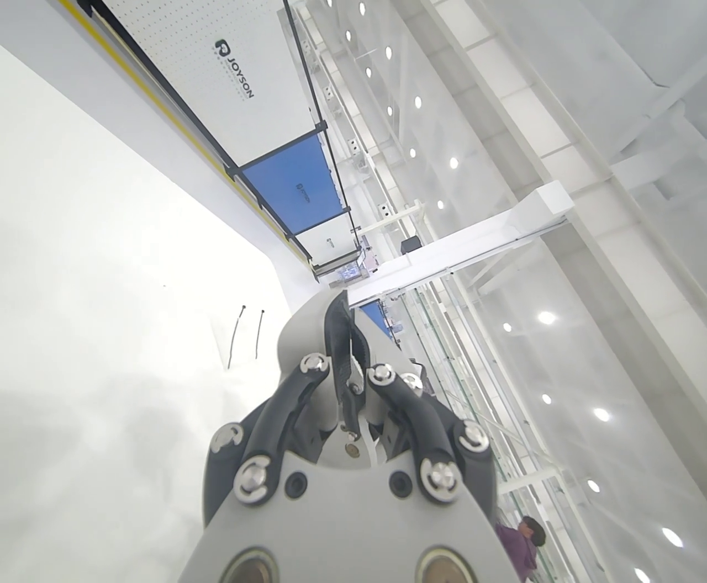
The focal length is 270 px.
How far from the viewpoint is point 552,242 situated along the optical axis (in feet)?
15.348

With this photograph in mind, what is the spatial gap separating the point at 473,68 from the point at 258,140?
4.986m

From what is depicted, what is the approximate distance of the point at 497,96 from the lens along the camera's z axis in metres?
4.554

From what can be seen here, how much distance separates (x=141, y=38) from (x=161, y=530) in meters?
2.596

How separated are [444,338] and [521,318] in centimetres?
174.2

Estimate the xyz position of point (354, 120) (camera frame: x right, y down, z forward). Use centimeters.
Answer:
(25.6, -479.6, 671.3)

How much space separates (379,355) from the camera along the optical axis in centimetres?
12.6

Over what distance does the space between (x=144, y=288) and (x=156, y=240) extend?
0.089 meters

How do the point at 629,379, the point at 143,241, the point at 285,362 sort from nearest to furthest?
the point at 285,362, the point at 143,241, the point at 629,379

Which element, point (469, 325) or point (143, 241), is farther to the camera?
point (469, 325)

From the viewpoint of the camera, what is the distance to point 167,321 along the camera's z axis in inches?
12.88

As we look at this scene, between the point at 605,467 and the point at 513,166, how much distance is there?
602.3cm

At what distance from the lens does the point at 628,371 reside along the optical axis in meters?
3.993

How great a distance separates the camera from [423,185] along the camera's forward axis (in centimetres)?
669.5

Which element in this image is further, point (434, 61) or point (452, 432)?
point (434, 61)

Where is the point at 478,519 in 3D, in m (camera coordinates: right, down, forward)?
(0.034, 0.055, 0.063)

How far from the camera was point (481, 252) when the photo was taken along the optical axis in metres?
4.920

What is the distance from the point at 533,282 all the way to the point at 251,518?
649.7 cm

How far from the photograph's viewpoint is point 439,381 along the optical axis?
6.563 meters

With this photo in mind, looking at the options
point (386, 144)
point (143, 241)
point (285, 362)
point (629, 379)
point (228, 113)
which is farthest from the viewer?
point (386, 144)

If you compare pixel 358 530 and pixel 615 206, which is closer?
pixel 358 530

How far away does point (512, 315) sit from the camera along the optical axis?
19.305ft

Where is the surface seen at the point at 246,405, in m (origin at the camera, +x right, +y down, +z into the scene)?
(-0.162, 0.168, 0.424)
